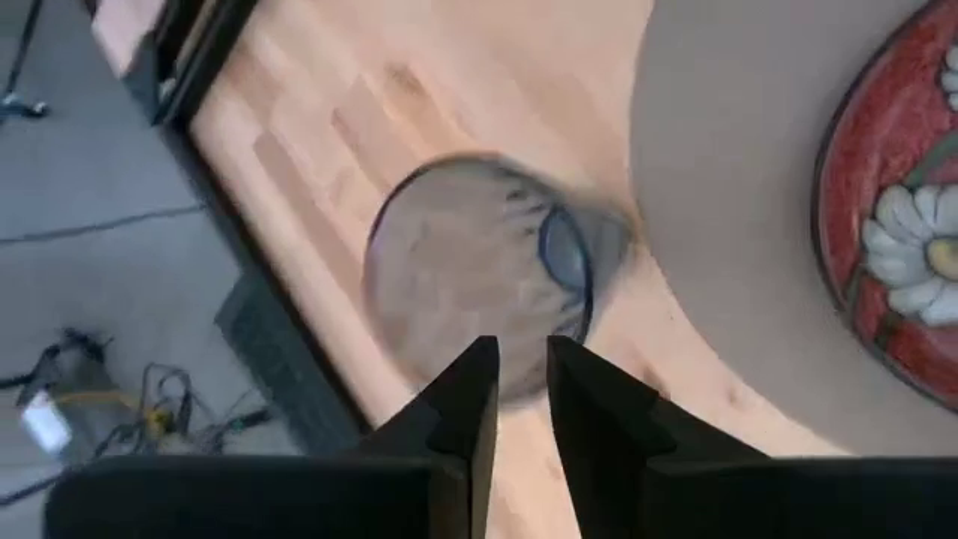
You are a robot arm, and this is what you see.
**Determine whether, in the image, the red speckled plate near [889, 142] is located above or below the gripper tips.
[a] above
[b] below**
[a] above

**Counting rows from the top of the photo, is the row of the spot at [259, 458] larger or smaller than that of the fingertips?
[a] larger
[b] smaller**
[a] larger

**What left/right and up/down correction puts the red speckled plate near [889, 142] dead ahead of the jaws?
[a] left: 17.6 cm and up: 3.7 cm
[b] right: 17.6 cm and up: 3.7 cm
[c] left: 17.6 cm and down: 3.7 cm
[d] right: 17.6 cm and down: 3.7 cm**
[b] right: 17.6 cm and up: 3.7 cm

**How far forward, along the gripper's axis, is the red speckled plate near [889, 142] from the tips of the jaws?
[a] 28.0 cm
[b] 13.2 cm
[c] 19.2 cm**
[b] 13.2 cm

